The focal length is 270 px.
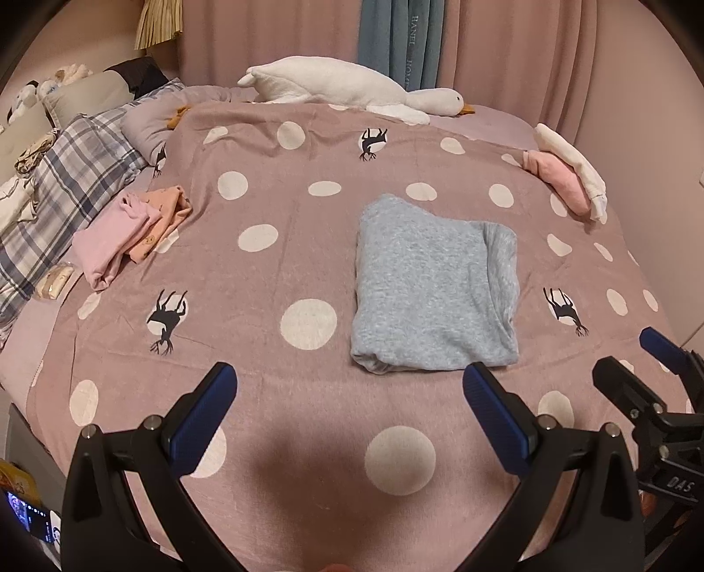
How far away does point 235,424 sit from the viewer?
21.5 centimetres

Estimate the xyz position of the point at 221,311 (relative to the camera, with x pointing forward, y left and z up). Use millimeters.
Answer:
(303, 157, -26)

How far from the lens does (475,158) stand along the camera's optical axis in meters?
0.537

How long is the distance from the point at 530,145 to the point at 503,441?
3.434 ft

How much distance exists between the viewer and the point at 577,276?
0.371m

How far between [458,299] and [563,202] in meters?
0.533

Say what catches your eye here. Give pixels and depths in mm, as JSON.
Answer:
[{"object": "spotted bedspread", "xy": [264, 352], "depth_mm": 271}, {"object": "folded grey garment", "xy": [434, 286], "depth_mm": 292}]

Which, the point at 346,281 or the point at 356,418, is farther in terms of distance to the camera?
the point at 346,281

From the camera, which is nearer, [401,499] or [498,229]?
[401,499]

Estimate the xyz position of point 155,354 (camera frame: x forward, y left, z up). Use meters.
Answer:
(0.252, 0.232, -0.076)

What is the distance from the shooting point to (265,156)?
50.3 cm

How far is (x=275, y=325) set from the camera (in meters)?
0.295

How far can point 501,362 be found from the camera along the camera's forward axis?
0.792ft

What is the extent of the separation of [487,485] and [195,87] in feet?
4.172

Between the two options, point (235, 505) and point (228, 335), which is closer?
point (235, 505)

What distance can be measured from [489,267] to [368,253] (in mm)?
143

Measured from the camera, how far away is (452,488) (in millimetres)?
181

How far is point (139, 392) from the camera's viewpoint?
21.9 centimetres
